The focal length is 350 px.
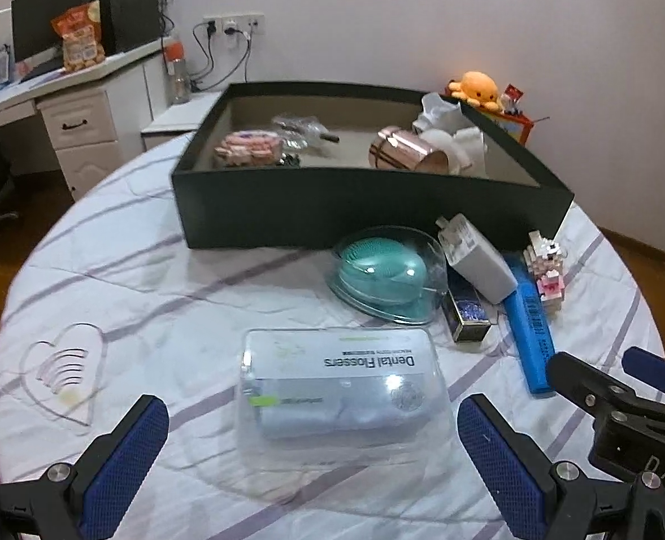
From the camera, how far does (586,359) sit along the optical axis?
185mm

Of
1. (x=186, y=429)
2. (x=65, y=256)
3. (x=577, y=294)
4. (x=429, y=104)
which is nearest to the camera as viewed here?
(x=186, y=429)

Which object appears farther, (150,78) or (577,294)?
(150,78)

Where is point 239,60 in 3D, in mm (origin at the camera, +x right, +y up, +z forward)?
(-355, 856, 1188)

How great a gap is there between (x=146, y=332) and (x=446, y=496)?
17.6cm

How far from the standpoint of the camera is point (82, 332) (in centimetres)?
16.5

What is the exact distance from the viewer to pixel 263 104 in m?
0.360

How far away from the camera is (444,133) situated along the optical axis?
289 millimetres

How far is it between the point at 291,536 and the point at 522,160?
0.327m

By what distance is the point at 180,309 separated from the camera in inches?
7.35

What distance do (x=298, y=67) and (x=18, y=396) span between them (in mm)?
1405

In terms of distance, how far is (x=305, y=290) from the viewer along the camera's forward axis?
0.679 feet

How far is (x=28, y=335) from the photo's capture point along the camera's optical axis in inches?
6.12

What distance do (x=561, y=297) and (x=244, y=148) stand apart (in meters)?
0.267

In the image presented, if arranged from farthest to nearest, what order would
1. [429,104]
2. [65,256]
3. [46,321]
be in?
[429,104]
[65,256]
[46,321]

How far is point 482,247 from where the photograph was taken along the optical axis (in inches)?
7.43

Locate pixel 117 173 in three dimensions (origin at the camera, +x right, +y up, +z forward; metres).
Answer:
(-0.217, 0.104, 0.298)

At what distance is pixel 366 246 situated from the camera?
7.99 inches

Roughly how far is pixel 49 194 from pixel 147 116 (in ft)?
3.330

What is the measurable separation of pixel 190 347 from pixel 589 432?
236 millimetres

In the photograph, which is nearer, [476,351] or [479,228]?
[476,351]

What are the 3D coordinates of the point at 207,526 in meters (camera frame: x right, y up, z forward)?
(-0.050, -0.105, 0.108)

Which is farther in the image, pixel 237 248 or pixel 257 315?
pixel 237 248
